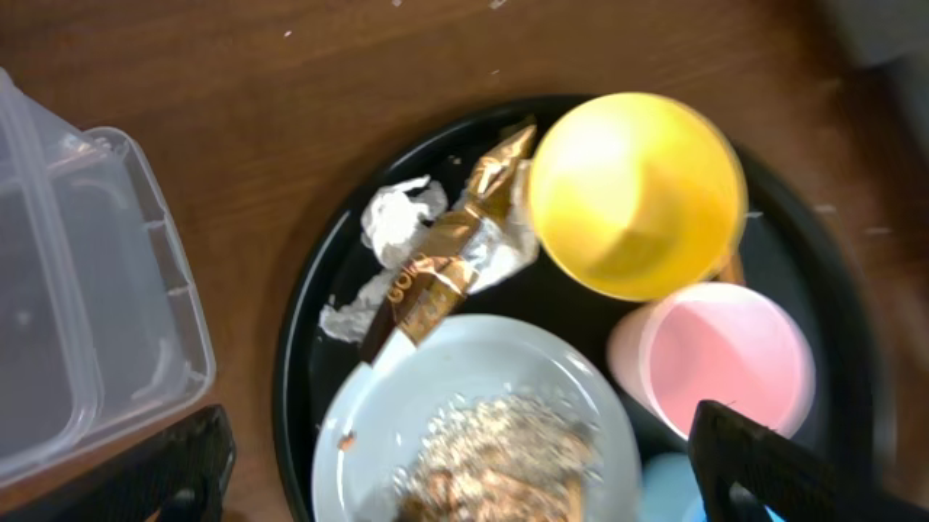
(1) Compute the distance along the gripper's forward axis from the finger tips to the round black tray seen at 791,258. Answer in cm. Leave out the unit.
Solution: 20.7
(2) Am I, at my fingertips, closer than 50 centimetres to the yellow bowl seen at 636,196? Answer yes or no.
Solution: Yes
(3) In which direction and by how much should the end effector translate sideways to align with the round black tray seen at 791,258 in cm? Leave out the unit. Positive means right.
Solution: 21.5
